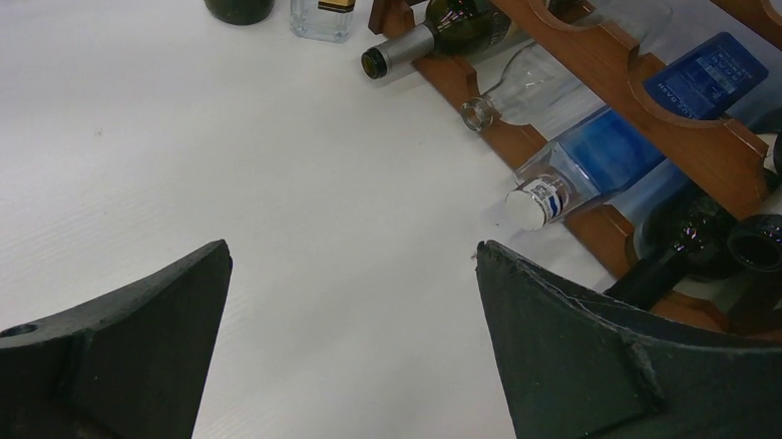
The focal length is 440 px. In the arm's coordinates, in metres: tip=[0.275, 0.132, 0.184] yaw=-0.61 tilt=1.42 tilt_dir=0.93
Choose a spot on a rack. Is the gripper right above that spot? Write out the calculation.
Rack: at (714, 148)
Where the gripper would land: (308, 351)
Gap right in the image ≈ 0.225 m
Gap up in the image ≈ 0.096 m
Image right, in the arm's axes = (cos(yaw), sin(yaw)) = (cos(-0.61), sin(-0.61)) = (0.820, -0.573)
Image up, in the arm's axes = (-sin(yaw), cos(yaw)) = (0.573, 0.820)
Move = gap right * image right + gap up * image up = 0.225 * (0.820, -0.573) + 0.096 * (0.573, 0.820) = (0.240, -0.050) m
New position = tip + move = (0.275, 0.132) + (0.240, -0.050) = (0.515, 0.082) m
Distance to move = sqrt(0.240^2 + (-0.050)^2) = 0.245 m
Lined up (within 0.02 m)? 0.245 >= 0.02, so no
